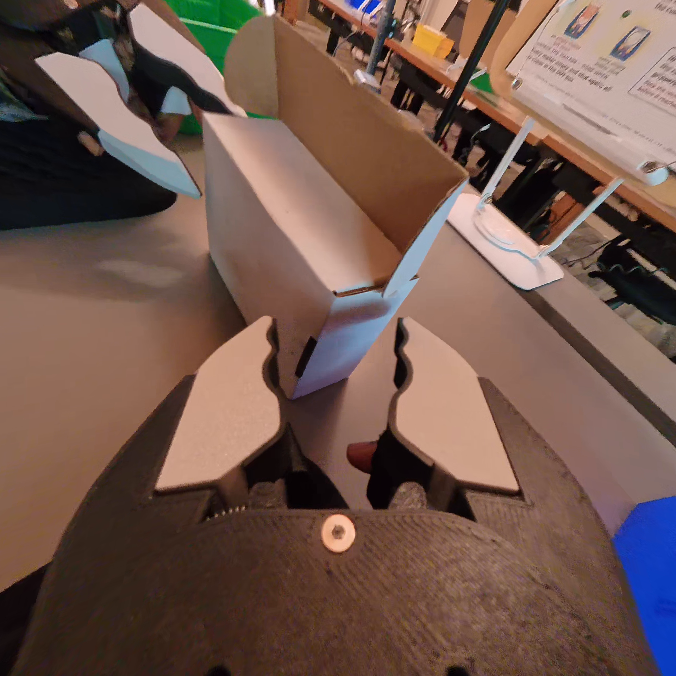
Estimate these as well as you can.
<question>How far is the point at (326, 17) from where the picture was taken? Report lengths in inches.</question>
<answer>approx. 87.7 in</answer>
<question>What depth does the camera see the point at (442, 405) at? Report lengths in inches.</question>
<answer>approx. 3.2 in</answer>
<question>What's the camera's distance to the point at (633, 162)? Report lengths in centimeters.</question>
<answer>approx. 29.7 cm</answer>
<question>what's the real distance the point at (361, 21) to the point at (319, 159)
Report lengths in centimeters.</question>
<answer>approx. 266.6 cm</answer>
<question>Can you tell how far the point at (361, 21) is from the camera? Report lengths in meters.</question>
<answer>approx. 1.900 m</answer>
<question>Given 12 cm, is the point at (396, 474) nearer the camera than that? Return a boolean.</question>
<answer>true</answer>
